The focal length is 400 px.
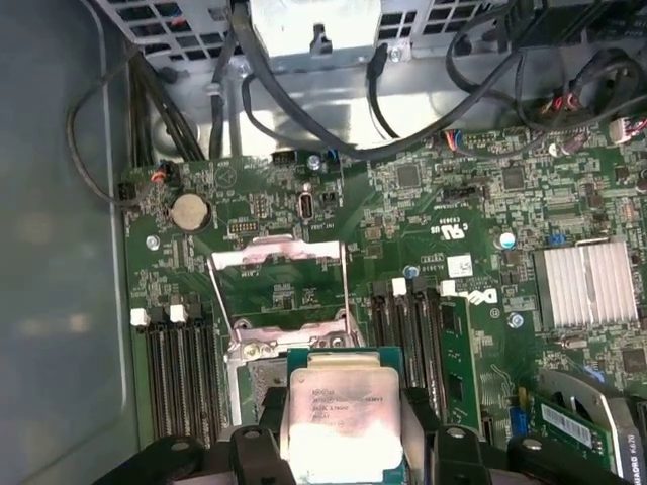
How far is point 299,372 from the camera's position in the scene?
0.16 m

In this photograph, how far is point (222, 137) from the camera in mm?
244

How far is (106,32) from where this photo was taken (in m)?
0.23

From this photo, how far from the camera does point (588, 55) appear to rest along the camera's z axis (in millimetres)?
226

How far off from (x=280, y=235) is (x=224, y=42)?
11.2 cm

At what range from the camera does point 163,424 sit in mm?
215

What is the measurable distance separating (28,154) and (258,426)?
14.1 centimetres

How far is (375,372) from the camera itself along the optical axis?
156 mm

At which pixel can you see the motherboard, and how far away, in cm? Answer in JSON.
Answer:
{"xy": [425, 202], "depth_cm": 22.3}

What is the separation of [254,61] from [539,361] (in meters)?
0.21

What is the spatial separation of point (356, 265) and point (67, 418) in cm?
15.1

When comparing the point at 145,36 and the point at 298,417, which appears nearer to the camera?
the point at 298,417

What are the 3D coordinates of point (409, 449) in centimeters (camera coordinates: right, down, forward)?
(3.0, 6.9, 13.6)

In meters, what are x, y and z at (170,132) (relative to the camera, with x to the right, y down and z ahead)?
(-0.090, -0.068, 0.238)

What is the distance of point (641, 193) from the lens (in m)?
0.22

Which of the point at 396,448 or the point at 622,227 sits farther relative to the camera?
the point at 622,227

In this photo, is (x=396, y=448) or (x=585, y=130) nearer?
(x=396, y=448)

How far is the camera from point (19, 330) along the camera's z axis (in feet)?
0.48
